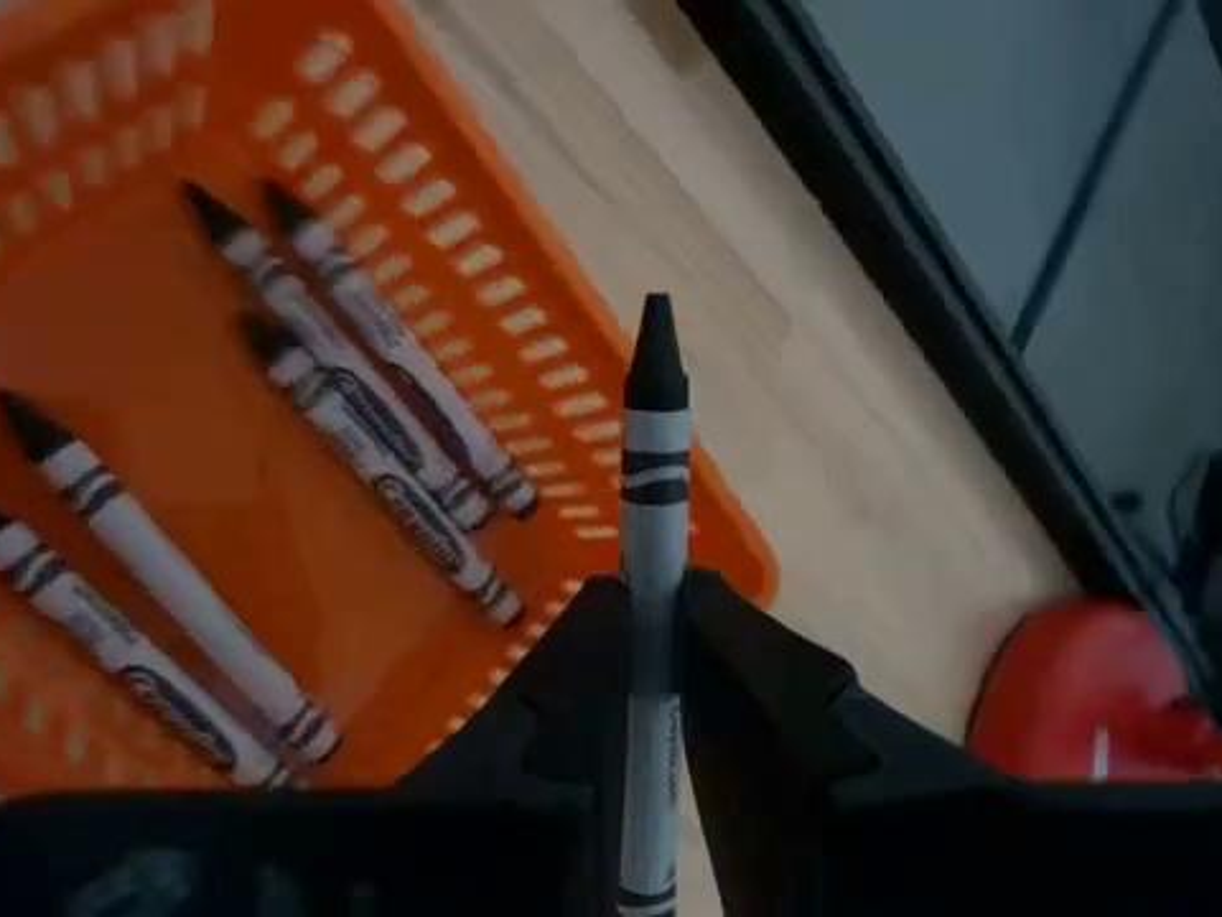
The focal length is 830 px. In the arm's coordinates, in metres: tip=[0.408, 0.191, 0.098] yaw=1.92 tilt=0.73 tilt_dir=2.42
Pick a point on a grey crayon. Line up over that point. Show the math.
Grey crayon: pixel (650, 587)
Going straight down, the gripper lands at: (376, 548)
Offset right in the image ≈ -0.009 m (measured parallel to the ground, though from here the point appears right of the landing spot)
Offset up in the image ≈ 0.004 m
Image right, in the arm's axes = (cos(yaw), sin(yaw)) = (cos(1.92), sin(1.92)) = (-0.342, 0.940)
Image up, in the arm's axes = (-sin(yaw), cos(yaw)) = (-0.940, -0.342)
Move = offset right × image right + offset up × image up = -0.009 × (-0.342, 0.940) + 0.004 × (-0.940, -0.342) = (-0.001, -0.010) m
Target = tip + move = (0.408, 0.191) + (-0.001, -0.010) = (0.407, 0.181) m
Distance to move = √((-0.001)² + (-0.010)²) = 0.010 m
Lined up to begin with (within 0.02 m)? 0.010 < 0.02, so yes
